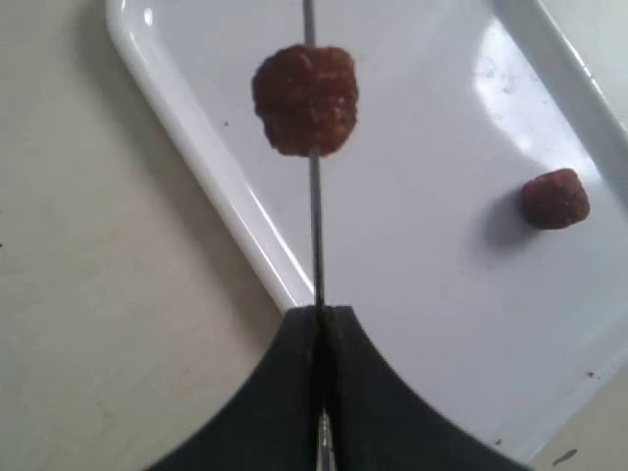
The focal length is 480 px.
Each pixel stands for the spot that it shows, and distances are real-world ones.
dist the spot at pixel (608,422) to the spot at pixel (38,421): 24 cm
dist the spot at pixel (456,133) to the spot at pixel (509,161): 3 cm
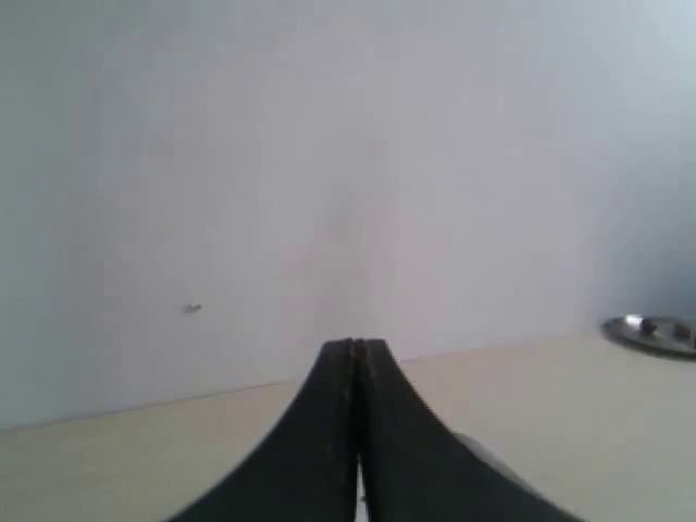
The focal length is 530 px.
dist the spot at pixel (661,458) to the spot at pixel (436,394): 25 cm
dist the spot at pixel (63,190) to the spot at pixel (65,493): 30 cm
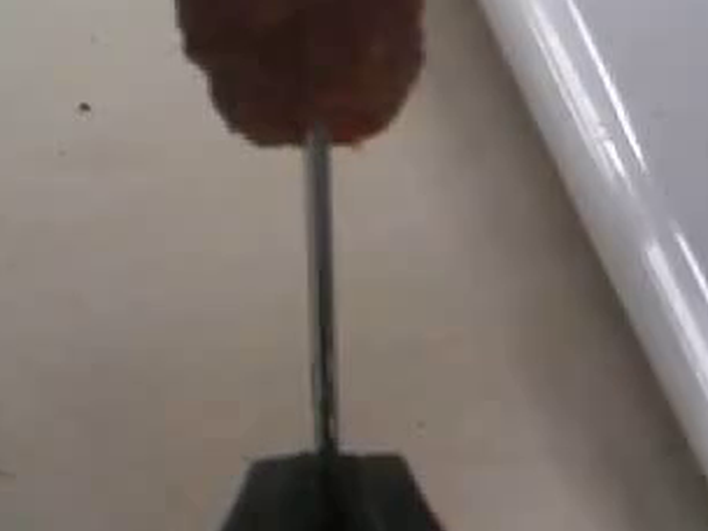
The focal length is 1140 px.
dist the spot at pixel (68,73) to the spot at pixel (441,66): 7 cm
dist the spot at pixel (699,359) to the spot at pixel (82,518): 11 cm
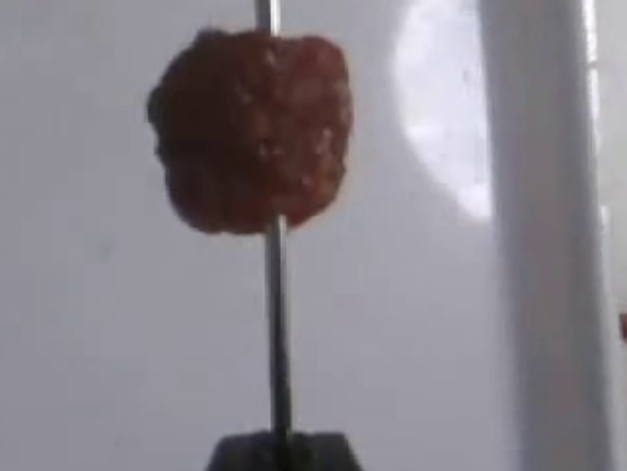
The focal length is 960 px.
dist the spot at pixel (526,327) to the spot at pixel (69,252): 10 cm
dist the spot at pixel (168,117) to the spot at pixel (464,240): 9 cm
